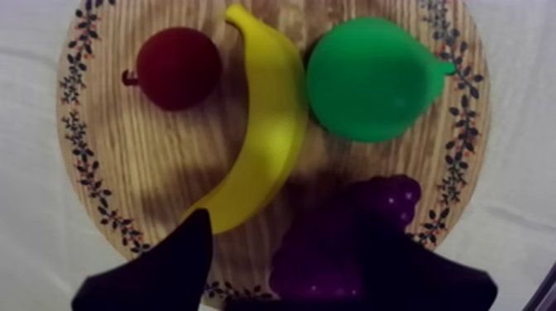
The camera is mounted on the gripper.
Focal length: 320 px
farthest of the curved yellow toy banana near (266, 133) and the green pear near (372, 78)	curved yellow toy banana
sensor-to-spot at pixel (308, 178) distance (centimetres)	22.6
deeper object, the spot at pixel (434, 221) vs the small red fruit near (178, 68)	spot at pixel (434, 221)
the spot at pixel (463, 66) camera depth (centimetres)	18.6
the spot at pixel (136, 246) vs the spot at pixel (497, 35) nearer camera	spot at pixel (497, 35)
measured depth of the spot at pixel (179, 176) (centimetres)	22.9
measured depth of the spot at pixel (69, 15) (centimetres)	19.6
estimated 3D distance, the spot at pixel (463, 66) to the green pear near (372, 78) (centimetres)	9.6
